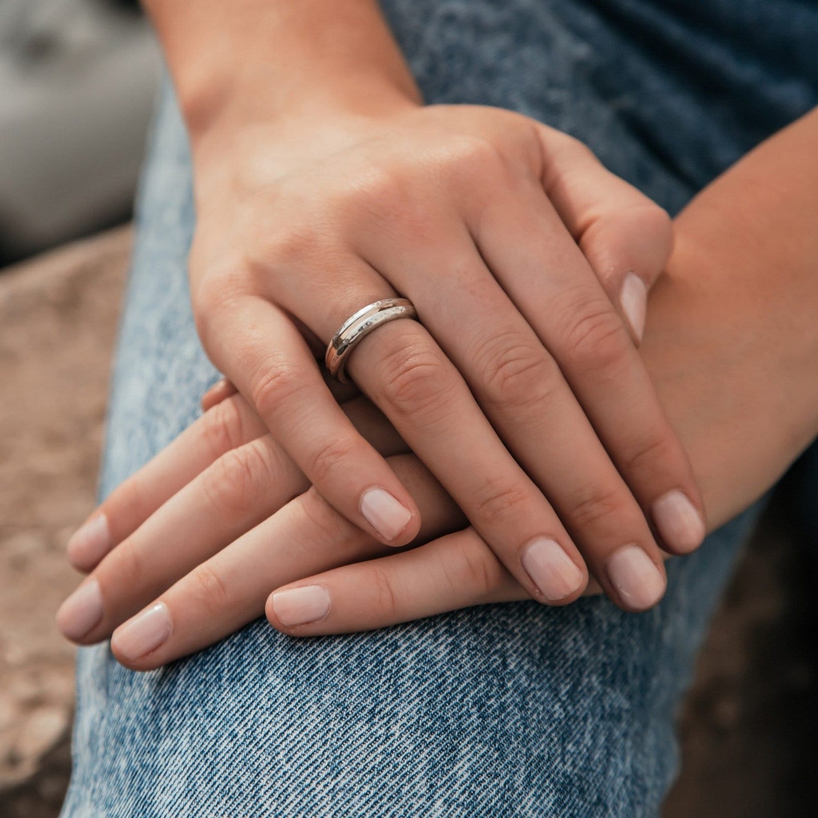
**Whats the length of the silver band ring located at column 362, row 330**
1.9 centimetres

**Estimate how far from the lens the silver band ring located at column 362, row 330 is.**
21.5 centimetres

